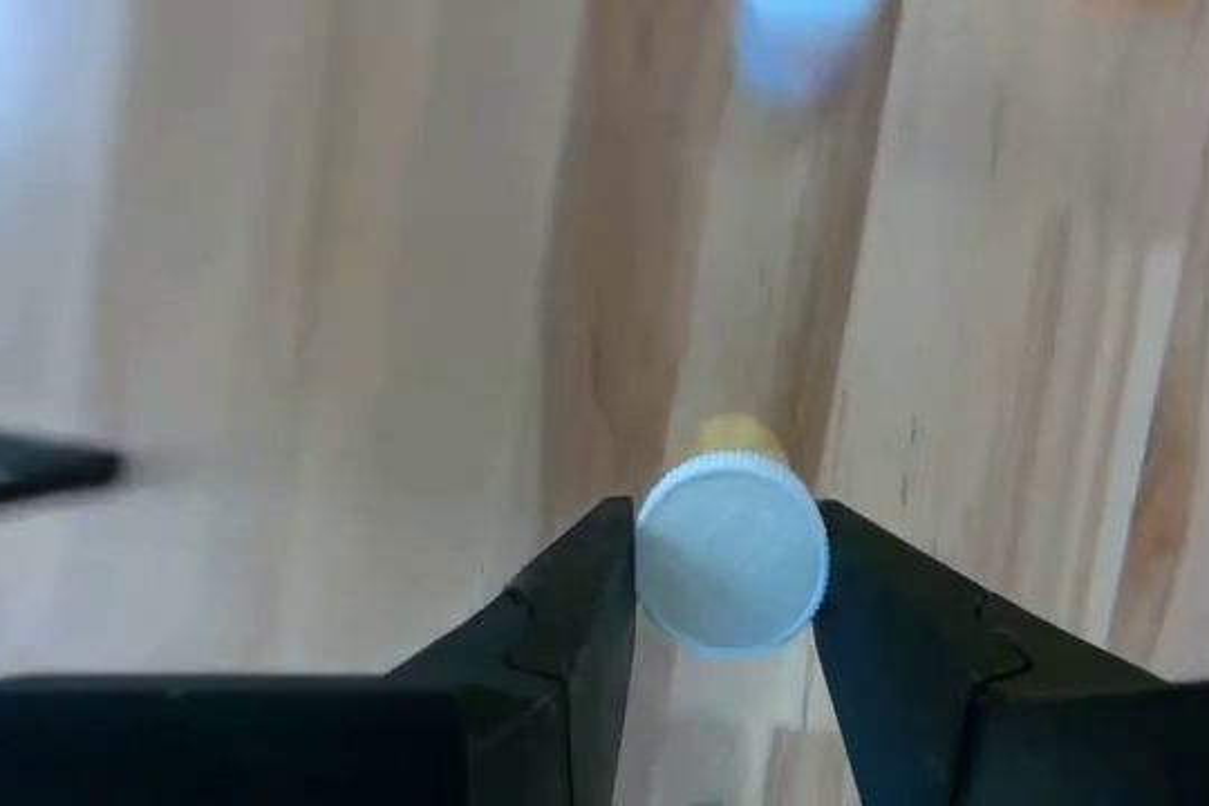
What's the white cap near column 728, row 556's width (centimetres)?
2.6 cm

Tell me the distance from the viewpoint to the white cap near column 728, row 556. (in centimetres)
9.3 cm

